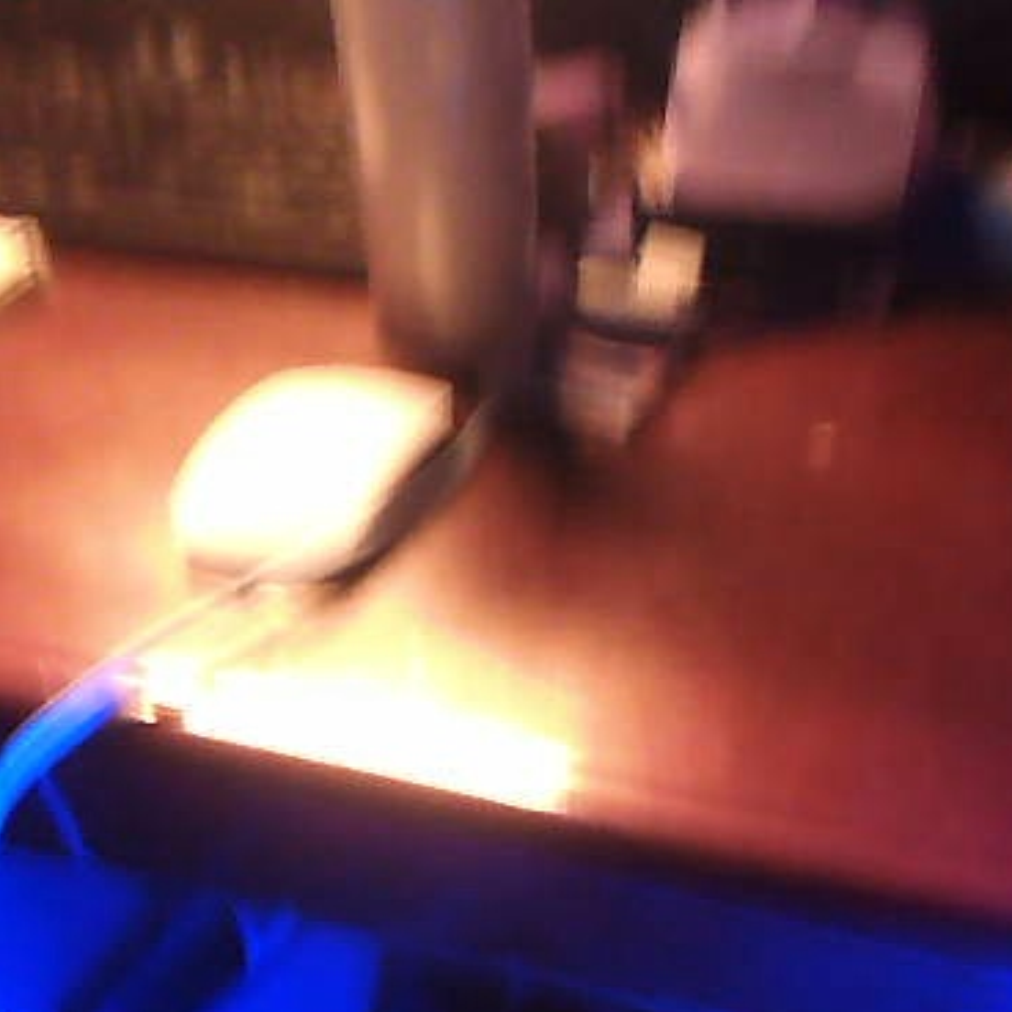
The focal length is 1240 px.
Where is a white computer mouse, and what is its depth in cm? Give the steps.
Location: (295, 490)
Edges: (180, 474), (419, 474)
Size in the image = 419 − 180 = 239 px
True size ≈ 6.9 cm
Depth = focal length × true size / size in the image = 1240 × 6.9 / 239 = 35.8 cm
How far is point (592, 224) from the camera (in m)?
0.541
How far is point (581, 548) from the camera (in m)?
0.358
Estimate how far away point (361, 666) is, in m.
0.314
